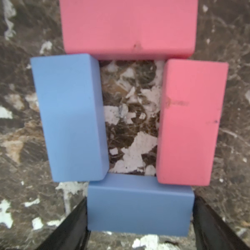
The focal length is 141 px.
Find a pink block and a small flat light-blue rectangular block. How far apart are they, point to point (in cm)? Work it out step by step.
Pink block: pixel (191, 123), depth ≈ 7.1 cm
Small flat light-blue rectangular block: pixel (139, 214), depth ≈ 7.9 cm
Gap in the image plane ≈ 5.5 cm
Depth gap = 7.9 - 7.1 = 0.8 cm
Distance = √(gap in the image plane² + depth gap²) = √(5.5² + 0.8²) = 5.6 cm
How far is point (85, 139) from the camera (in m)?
0.072
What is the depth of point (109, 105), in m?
0.084
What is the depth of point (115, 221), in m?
0.081
